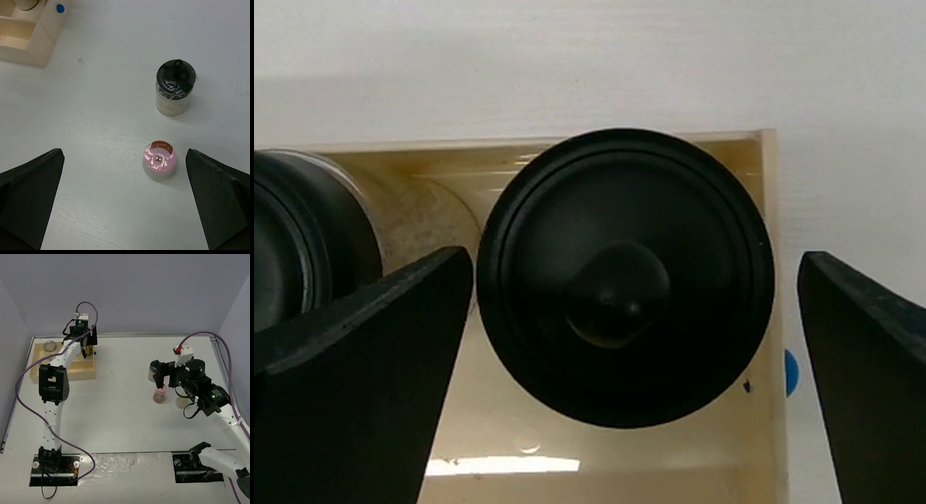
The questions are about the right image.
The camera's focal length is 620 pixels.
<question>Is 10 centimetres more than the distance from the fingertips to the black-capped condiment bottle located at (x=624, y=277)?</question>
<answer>Yes</answer>
